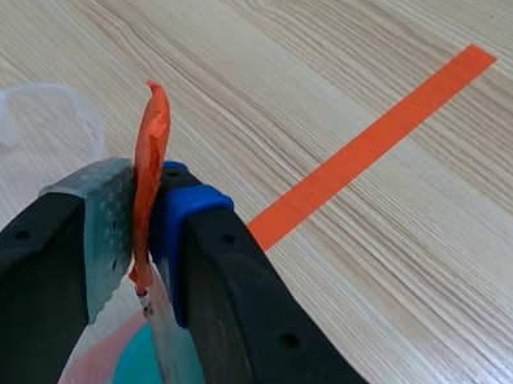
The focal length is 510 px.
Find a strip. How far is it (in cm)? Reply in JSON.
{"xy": [353, 158], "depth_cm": 31.3}
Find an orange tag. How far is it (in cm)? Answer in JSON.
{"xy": [153, 131], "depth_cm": 11.0}
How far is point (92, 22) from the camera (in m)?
0.421
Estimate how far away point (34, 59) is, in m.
0.412
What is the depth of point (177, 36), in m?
0.396
